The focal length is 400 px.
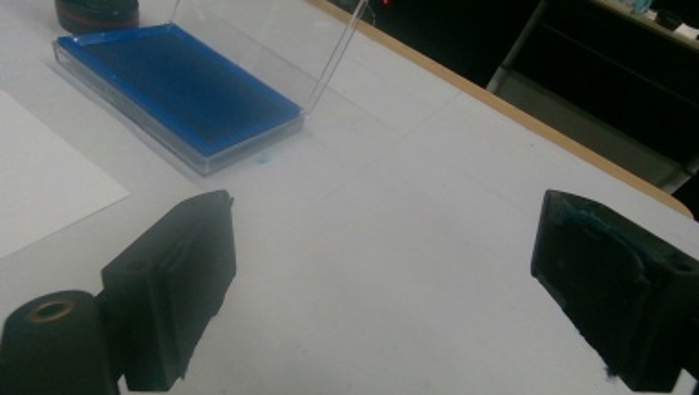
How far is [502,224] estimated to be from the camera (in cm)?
27.5

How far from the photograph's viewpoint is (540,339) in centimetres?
20.9

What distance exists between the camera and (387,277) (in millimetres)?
209

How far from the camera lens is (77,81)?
24.6 centimetres

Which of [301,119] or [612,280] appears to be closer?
[612,280]

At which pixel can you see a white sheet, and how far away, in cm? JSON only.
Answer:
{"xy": [15, 178], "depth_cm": 18.3}

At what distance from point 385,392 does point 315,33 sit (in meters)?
0.22

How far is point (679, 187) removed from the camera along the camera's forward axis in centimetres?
145.5

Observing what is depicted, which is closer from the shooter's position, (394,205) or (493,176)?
(394,205)

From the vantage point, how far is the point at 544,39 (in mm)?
1471

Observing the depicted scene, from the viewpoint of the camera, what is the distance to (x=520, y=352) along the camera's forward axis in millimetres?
199

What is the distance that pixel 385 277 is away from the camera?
0.684 feet

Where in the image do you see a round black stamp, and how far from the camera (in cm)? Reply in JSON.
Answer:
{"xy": [96, 4], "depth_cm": 27.5}

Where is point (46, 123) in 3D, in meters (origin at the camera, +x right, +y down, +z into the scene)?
(-0.162, -0.040, 0.213)

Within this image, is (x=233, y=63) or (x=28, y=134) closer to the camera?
(x=28, y=134)

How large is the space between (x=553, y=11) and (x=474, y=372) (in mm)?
1588

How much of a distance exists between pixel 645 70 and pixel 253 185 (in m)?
1.63

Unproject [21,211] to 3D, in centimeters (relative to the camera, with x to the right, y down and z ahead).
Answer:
(-14.2, 0.6, 17.2)

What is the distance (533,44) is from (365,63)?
1362 mm
